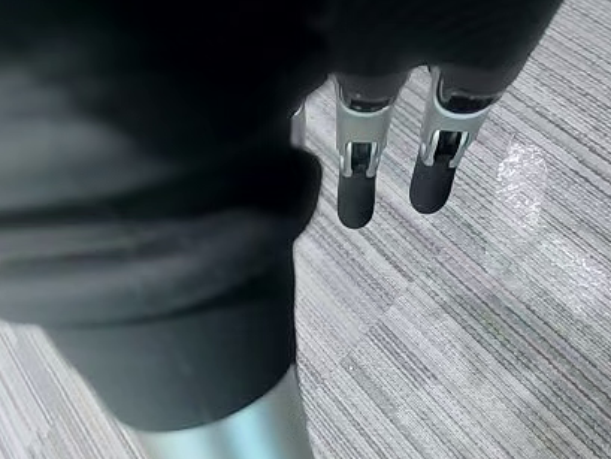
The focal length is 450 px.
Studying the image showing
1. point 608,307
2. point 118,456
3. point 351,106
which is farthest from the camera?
point 118,456

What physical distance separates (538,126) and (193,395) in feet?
1.956

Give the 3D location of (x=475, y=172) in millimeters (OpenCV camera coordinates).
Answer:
(221, -72, 587)

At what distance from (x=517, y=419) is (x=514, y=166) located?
308 millimetres

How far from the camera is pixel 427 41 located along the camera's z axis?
6.6 cm

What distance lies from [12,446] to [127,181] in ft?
4.522

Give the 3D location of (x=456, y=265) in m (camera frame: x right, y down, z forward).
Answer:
(0.197, 0.047, 0.576)

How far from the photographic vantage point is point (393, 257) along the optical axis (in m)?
0.607

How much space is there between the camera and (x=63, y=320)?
0.205 ft

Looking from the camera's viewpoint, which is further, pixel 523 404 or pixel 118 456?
pixel 118 456

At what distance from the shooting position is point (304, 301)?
2.220 feet

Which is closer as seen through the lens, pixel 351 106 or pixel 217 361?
pixel 217 361

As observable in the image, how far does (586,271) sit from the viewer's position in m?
0.507

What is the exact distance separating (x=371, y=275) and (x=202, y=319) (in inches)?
22.30

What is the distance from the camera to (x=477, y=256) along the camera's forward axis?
0.568 m

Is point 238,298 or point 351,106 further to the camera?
point 351,106

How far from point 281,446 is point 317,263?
0.594m

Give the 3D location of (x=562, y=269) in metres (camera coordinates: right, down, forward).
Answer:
(0.306, 0.048, 0.519)

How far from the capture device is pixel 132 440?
82.2 centimetres

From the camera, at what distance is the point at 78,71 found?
1.89 inches

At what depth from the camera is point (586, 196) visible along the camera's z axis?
1.711 feet

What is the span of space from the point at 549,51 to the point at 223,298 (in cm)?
62.7

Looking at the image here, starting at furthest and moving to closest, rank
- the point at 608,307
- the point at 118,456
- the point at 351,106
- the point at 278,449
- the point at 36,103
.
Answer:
the point at 118,456 → the point at 608,307 → the point at 351,106 → the point at 278,449 → the point at 36,103
